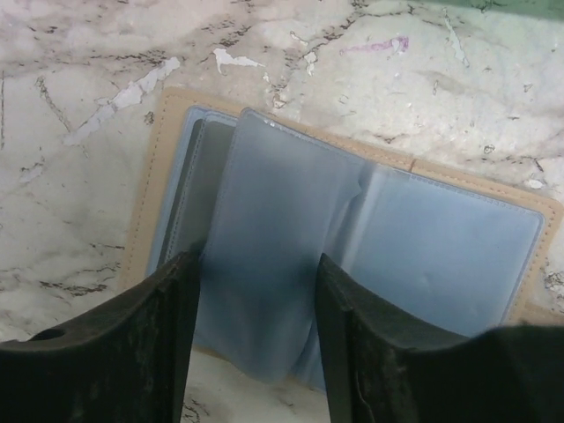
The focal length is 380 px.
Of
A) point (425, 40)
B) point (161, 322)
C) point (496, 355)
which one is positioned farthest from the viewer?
point (425, 40)

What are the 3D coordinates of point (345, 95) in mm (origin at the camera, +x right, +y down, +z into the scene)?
(25, -46, 152)

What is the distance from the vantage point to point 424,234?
154mm

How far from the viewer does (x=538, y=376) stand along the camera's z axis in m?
0.03

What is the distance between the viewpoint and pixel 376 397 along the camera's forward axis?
6.2 centimetres

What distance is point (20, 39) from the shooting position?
15.3cm

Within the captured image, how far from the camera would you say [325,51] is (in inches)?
5.93

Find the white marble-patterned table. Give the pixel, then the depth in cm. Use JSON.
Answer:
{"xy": [7, 132], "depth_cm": 15.8}

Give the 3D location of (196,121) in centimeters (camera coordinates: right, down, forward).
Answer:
(-3.5, -3.7, 15.5)

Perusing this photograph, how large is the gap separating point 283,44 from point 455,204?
0.09 metres

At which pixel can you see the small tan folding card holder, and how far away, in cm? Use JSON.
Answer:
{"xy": [439, 256], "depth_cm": 15.5}

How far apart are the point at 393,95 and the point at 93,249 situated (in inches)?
5.53

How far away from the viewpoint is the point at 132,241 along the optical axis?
0.16 meters

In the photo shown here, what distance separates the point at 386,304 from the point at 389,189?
6.9 centimetres

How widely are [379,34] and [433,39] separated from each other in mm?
21

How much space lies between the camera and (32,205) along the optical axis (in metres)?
0.16

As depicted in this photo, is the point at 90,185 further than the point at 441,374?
Yes

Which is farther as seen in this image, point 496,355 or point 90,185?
point 90,185

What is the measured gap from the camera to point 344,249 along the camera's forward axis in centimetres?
15.4
